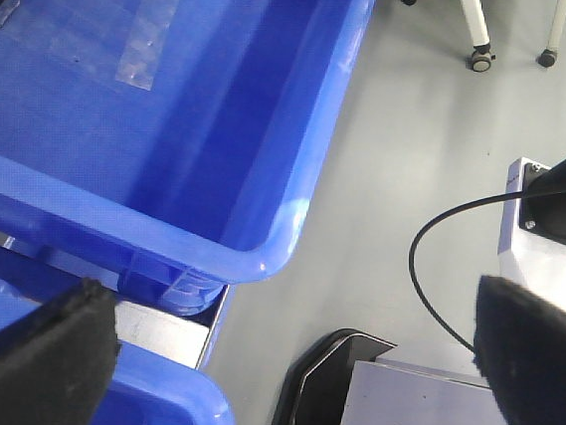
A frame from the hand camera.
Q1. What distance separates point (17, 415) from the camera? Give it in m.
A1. ~0.080 m

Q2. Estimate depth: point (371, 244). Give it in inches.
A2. ~48.4 in

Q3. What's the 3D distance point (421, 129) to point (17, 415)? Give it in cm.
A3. ~140.7 cm

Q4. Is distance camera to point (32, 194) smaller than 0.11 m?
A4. no

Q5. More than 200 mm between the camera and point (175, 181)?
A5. yes

